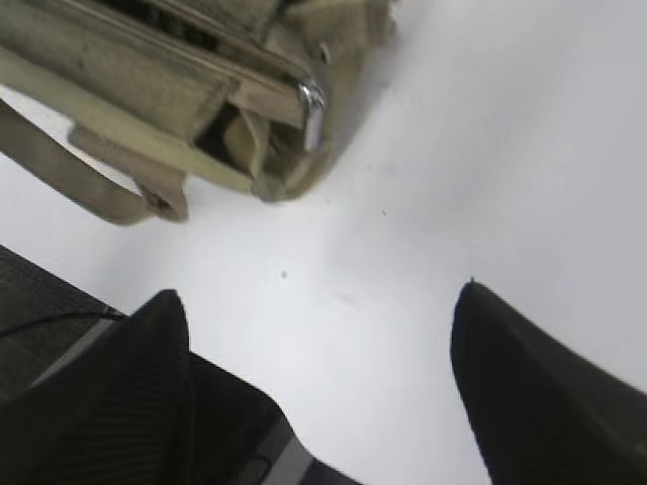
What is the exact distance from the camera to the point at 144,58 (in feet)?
0.588

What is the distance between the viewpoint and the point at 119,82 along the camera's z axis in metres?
0.181

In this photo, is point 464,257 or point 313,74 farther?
point 464,257

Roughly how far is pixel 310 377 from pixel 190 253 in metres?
0.126

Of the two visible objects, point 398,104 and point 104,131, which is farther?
point 398,104

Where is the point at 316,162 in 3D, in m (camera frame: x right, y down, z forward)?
(-0.006, -0.039, 0.316)

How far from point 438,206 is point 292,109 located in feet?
0.576

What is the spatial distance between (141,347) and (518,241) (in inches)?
11.65

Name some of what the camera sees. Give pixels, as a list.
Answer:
- dark strip [152,200]

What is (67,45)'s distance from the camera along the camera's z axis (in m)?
0.183

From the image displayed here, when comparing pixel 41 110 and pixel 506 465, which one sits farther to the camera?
pixel 41 110

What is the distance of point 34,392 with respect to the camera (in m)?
0.078

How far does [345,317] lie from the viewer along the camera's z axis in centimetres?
35.4

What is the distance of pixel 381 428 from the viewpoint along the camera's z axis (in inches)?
13.90

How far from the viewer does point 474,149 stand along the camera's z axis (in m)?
0.341

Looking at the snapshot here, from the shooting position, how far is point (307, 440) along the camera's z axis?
0.359m

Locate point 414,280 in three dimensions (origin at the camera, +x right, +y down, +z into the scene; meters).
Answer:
(0.062, 0.040, 0.348)

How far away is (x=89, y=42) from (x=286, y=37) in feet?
0.235
